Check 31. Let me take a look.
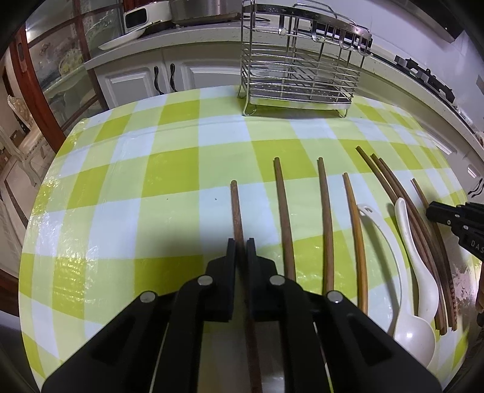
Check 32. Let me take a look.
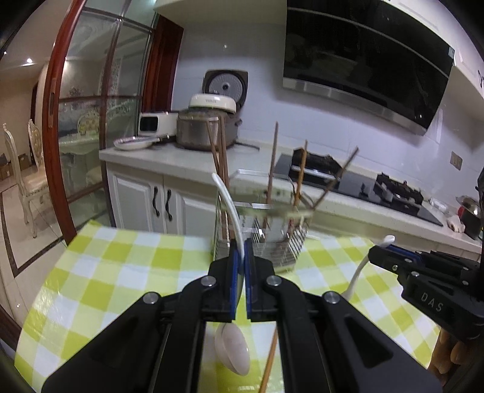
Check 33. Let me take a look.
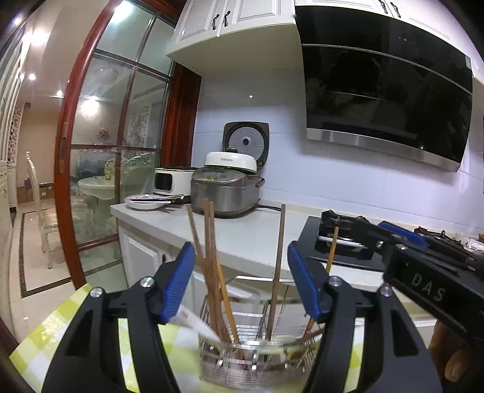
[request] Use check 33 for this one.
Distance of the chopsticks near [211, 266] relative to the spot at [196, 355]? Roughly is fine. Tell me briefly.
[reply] Best guess: 8 in.
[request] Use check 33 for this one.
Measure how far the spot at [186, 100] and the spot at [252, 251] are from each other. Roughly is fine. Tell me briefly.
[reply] ~43 in
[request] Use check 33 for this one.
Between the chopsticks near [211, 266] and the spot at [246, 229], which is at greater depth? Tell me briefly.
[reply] The spot at [246, 229] is deeper.
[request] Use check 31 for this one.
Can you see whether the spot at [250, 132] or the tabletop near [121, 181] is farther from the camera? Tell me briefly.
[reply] Farther: the spot at [250, 132]
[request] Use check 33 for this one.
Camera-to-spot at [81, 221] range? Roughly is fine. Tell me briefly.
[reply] It's 26 in away.
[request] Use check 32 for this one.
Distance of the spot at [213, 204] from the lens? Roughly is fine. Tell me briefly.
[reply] It's roughly 24 in from the lens.
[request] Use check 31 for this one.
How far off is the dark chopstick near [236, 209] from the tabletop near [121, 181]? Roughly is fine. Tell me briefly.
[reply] About 5 in, straight-line.
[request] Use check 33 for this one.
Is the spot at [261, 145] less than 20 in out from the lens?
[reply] no
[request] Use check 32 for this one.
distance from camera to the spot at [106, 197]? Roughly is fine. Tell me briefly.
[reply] Around 36 in.
